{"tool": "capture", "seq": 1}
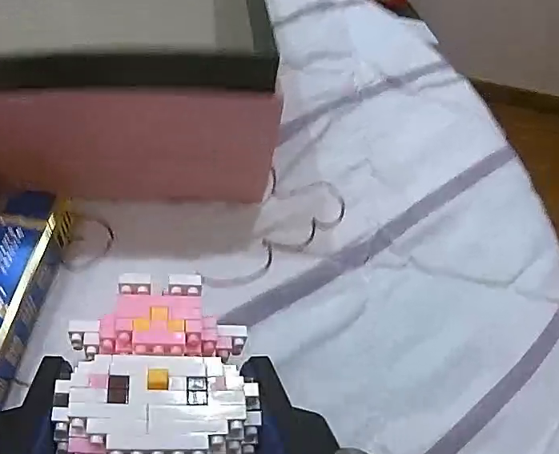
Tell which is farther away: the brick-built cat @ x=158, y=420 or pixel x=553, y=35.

Pixel x=553, y=35.

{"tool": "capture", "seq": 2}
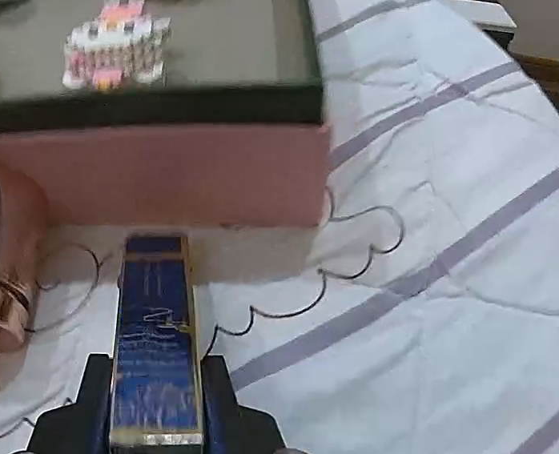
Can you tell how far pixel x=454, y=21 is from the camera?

Roughly 246 millimeters.

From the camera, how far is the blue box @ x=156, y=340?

Roughly 106 millimeters.

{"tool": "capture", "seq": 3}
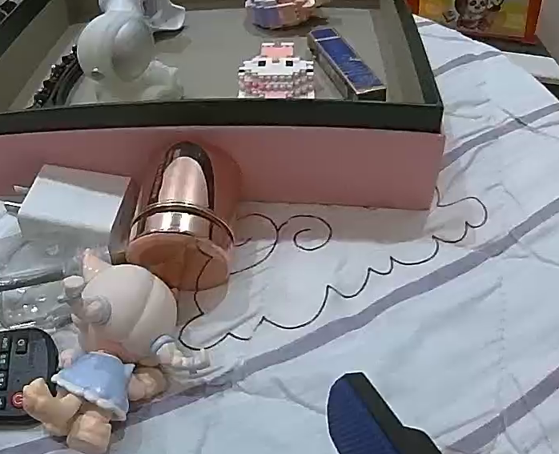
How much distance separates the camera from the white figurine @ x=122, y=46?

Roughly 242 millimeters.

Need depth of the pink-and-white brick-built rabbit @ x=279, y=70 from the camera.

Roughly 266 millimeters.

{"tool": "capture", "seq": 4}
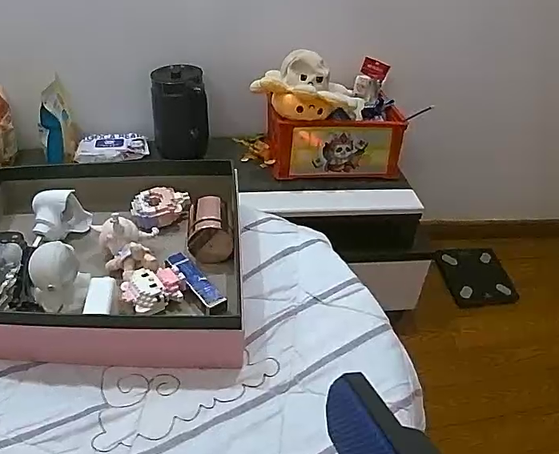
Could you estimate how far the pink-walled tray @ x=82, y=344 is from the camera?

Roughly 357 millimeters.

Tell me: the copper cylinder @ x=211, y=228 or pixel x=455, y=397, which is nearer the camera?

The copper cylinder @ x=211, y=228.

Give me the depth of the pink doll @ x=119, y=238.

Roughly 453 millimeters.

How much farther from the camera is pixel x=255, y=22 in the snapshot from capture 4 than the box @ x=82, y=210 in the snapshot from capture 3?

984 millimeters.

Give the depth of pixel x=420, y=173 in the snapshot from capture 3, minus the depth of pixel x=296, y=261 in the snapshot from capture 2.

59 millimeters.

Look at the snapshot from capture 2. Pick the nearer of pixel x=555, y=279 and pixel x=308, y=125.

Pixel x=308, y=125.

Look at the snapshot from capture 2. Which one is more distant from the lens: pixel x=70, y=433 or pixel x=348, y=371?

Pixel x=348, y=371.

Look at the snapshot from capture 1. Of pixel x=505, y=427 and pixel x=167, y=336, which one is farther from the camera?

Pixel x=505, y=427.

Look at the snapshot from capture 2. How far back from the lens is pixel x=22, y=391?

Roughly 133 millimeters.

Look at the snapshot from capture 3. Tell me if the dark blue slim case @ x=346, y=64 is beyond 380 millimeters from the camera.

No.

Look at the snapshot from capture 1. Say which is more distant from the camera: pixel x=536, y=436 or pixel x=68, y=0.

Pixel x=68, y=0.

